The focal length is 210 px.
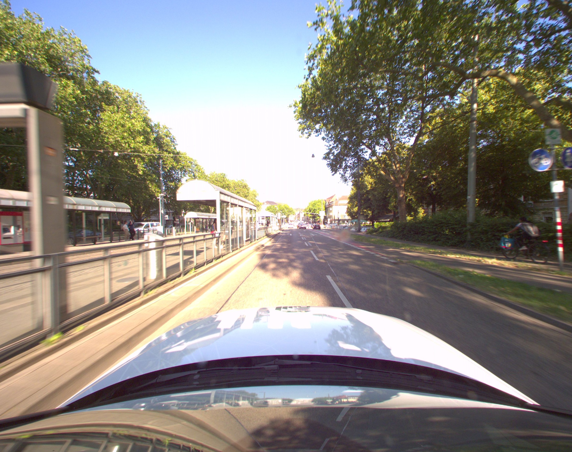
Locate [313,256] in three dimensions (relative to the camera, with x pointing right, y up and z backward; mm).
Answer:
(1081, -1456, -9885)

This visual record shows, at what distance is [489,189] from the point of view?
21.2 m

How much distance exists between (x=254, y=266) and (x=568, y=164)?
9556 mm

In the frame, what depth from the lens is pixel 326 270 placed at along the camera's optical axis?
6977 mm

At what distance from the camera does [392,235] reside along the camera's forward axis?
66.2 feet

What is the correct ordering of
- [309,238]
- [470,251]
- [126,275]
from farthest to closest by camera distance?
[309,238]
[470,251]
[126,275]

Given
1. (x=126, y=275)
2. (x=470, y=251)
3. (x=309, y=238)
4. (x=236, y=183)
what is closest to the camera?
(x=126, y=275)

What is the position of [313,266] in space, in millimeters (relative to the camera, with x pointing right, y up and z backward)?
(857, -1477, -7681)

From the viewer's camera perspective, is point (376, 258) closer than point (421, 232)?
Yes

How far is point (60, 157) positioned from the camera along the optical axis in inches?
110

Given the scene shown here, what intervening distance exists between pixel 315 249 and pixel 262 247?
346cm

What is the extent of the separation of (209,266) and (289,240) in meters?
12.3

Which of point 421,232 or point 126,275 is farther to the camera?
point 421,232

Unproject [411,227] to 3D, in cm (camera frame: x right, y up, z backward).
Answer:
(962, -23, -1693)

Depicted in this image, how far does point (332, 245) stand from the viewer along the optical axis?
1483cm

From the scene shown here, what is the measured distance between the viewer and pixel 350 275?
20.6 feet

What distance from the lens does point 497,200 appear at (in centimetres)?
2050

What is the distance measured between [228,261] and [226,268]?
109 centimetres

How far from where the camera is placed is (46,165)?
8.73 ft

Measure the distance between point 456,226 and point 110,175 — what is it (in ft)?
125

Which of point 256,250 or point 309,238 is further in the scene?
point 309,238

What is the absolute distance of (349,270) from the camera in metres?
7.04

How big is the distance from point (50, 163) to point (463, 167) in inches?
1273
